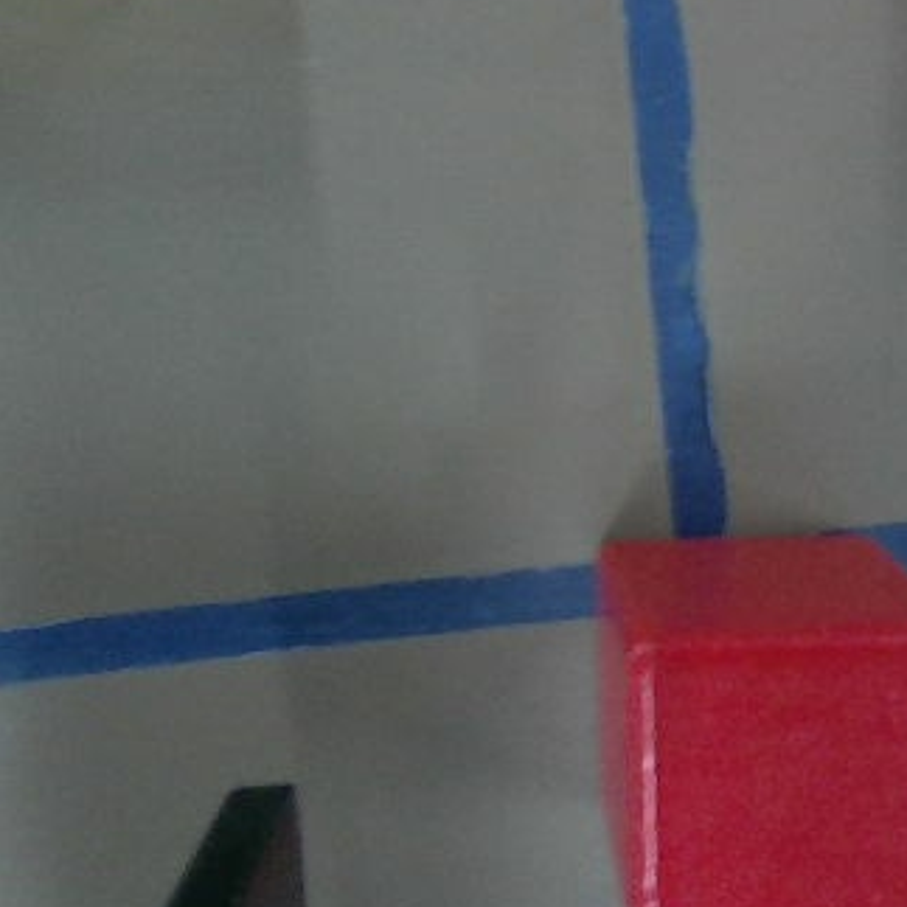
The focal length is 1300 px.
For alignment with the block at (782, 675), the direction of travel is right.
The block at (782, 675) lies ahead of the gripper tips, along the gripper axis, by 2.0 cm.
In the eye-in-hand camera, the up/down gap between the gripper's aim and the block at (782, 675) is 0.9 cm up.
